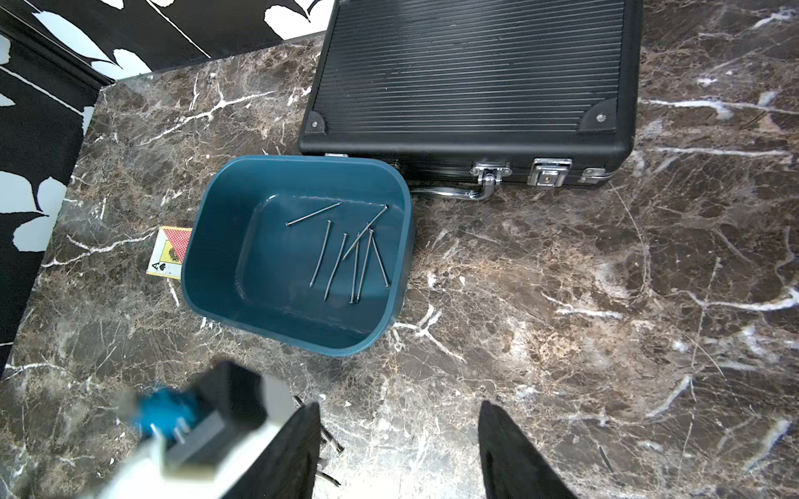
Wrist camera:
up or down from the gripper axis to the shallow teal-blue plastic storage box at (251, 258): Down.
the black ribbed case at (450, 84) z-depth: 25.2 cm.
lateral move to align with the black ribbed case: Right by 4.7 cm.
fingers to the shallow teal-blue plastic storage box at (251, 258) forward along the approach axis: 25.1 cm.
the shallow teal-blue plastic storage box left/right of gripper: Left.
